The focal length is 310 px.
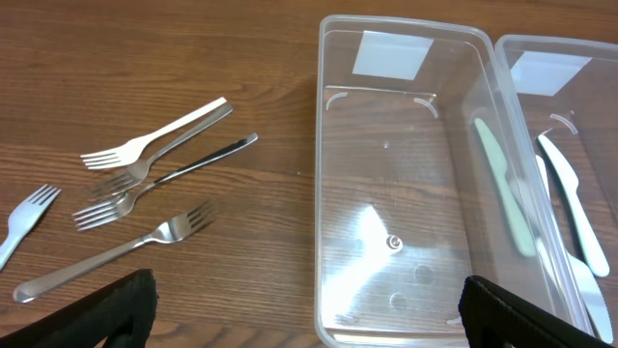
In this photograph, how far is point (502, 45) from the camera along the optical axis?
328 mm

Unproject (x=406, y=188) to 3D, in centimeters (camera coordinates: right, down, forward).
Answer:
(10.9, 1.5, 35.7)

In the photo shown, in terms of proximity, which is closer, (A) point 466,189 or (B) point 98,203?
(B) point 98,203

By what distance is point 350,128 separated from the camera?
15.23 inches

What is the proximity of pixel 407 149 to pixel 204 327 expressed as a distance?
0.29 meters

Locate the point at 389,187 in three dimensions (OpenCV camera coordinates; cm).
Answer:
(9.0, 1.3, 35.6)

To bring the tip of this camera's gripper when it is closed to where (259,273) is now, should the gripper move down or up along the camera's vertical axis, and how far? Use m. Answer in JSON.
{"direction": "down", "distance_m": 0.061}

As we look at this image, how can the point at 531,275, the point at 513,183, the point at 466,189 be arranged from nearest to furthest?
the point at 531,275
the point at 513,183
the point at 466,189

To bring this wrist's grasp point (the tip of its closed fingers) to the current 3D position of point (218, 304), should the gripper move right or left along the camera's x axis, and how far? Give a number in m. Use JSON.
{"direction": "left", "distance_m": 0.083}

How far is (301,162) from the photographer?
360 millimetres

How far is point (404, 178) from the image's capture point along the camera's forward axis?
363 mm

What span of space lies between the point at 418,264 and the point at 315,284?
0.11m

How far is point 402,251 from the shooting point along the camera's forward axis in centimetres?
32.4

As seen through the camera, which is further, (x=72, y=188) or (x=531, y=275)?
(x=72, y=188)

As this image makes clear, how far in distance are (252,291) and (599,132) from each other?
48.9cm

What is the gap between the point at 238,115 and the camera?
1.256ft

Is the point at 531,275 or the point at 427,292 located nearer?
the point at 531,275

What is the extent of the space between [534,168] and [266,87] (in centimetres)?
30.4

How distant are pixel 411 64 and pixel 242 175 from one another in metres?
0.24

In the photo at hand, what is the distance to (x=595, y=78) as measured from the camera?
1.231 ft

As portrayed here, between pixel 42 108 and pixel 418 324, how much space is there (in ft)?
1.56

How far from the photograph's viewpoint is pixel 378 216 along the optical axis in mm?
339

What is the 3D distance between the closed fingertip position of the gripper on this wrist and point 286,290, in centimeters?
21.8

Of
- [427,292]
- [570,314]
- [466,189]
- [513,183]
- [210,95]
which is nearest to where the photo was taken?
[570,314]

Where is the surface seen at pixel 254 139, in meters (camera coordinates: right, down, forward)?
(-0.065, -0.041, 0.368)

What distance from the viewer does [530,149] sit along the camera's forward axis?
0.27 meters

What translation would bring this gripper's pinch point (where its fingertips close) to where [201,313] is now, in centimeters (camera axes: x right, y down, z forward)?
(-9.8, 9.2, 18.9)
